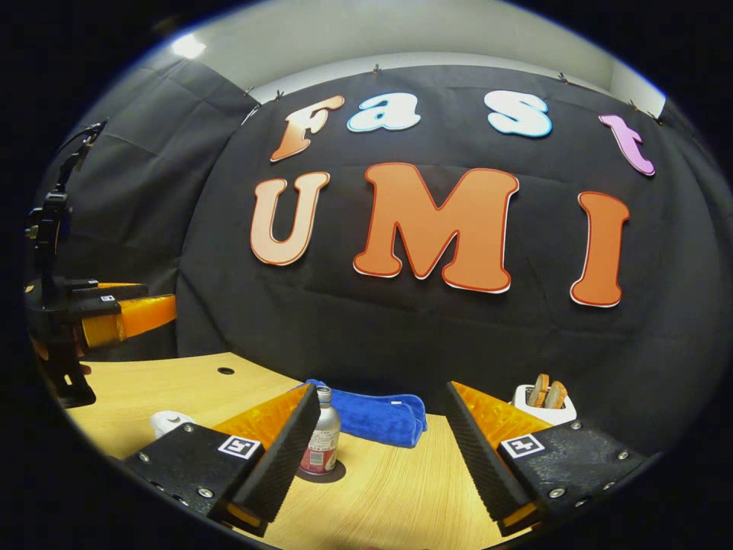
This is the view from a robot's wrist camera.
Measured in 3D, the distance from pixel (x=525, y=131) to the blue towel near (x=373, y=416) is 33.9 inches.
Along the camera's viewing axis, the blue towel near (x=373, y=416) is 17.9 inches out.
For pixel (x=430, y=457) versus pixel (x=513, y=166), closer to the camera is pixel (x=430, y=457).
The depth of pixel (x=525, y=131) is 16.6 inches.
